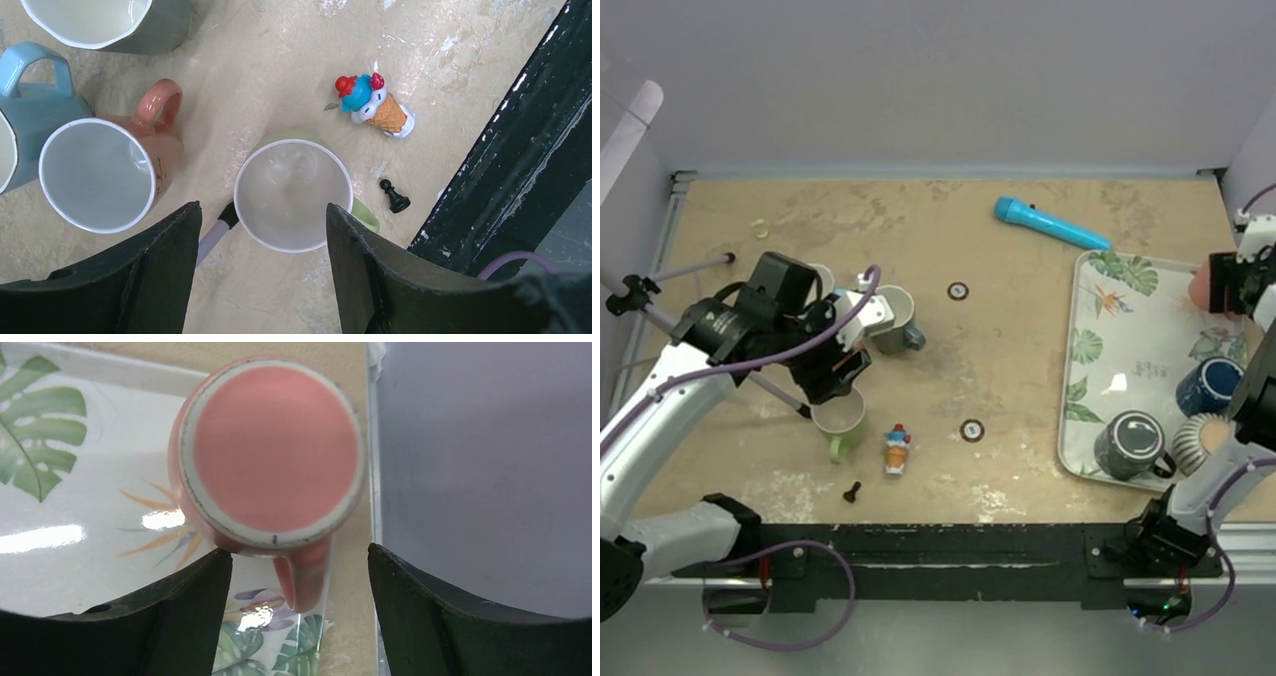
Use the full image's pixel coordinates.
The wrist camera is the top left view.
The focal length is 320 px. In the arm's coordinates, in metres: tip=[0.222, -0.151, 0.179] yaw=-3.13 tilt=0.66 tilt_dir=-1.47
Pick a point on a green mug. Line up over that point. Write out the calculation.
Green mug: pixel (292, 195)
Where the gripper would land: (282, 150)
Error right in the picture ≈ 0.010 m
Error up in the picture ≈ -0.044 m
Picture right, in the arm's axes = (cos(yaw), sin(yaw)) = (cos(-3.13), sin(-3.13)) = (-1.000, -0.012)
Picture up, in the arm's axes = (-sin(yaw), cos(yaw)) = (0.012, -1.000)
Move = error right · picture right + error up · picture up = 0.010 · (-1.000, -0.012) + (-0.044) · (0.012, -1.000) = (-0.011, 0.044) m
Target = tip + move = (0.222, -0.151) + (-0.011, 0.044) = (0.211, -0.107) m
Length of the move = √((-0.011)² + 0.044²) = 0.045 m
Lined up before moving (within 0.02 m)? 0.045 ≥ 0.02, so no
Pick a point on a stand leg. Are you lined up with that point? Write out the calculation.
Stand leg: pixel (216, 229)
Where the gripper would land: (282, 150)
Error right in the picture ≈ -0.059 m
Error up in the picture ≈ -0.069 m
Picture right, in the arm's axes = (cos(yaw), sin(yaw)) = (cos(-3.13), sin(-3.13)) = (-1.000, -0.012)
Picture up, in the arm's axes = (-sin(yaw), cos(yaw)) = (0.012, -1.000)
Move = error right · picture right + error up · picture up = -0.059 · (-1.000, -0.012) + (-0.069) · (0.012, -1.000) = (0.058, 0.070) m
Target = tip + move = (0.222, -0.151) + (0.058, 0.070) = (0.280, -0.081) m
Length of the move = √(0.058² + 0.070²) = 0.091 m
Lined up (within 0.02 m)? 0.091 ≥ 0.02, so no
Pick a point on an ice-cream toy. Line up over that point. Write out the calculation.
Ice-cream toy: pixel (373, 106)
Where the gripper would land: (282, 150)
Error right in the picture ≈ 0.077 m
Error up in the picture ≈ 0.045 m
Picture right, in the arm's axes = (cos(yaw), sin(yaw)) = (cos(-3.13), sin(-3.13)) = (-1.000, -0.012)
Picture up, in the arm's axes = (-sin(yaw), cos(yaw)) = (0.012, -1.000)
Move = error right · picture right + error up · picture up = 0.077 · (-1.000, -0.012) + 0.045 · (0.012, -1.000) = (-0.076, -0.046) m
Target = tip + move = (0.222, -0.151) + (-0.076, -0.046) = (0.146, -0.197) m
Length of the move = √((-0.076)² + (-0.046)²) = 0.089 m
Lined up before moving (within 0.02 m)? 0.089 ≥ 0.02, so no
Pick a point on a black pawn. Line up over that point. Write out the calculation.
Black pawn: pixel (394, 196)
Where the gripper would land: (282, 150)
Error right in the picture ≈ 0.108 m
Error up in the picture ≈ -0.041 m
Picture right, in the arm's axes = (cos(yaw), sin(yaw)) = (cos(-3.13), sin(-3.13)) = (-1.000, -0.012)
Picture up, in the arm's axes = (-sin(yaw), cos(yaw)) = (0.012, -1.000)
Move = error right · picture right + error up · picture up = 0.108 · (-1.000, -0.012) + (-0.041) · (0.012, -1.000) = (-0.108, 0.040) m
Target = tip + move = (0.222, -0.151) + (-0.108, 0.040) = (0.114, -0.111) m
Length of the move = √((-0.108)² + 0.040²) = 0.115 m
Lined up before moving (within 0.02 m)? 0.115 ≥ 0.02, so no
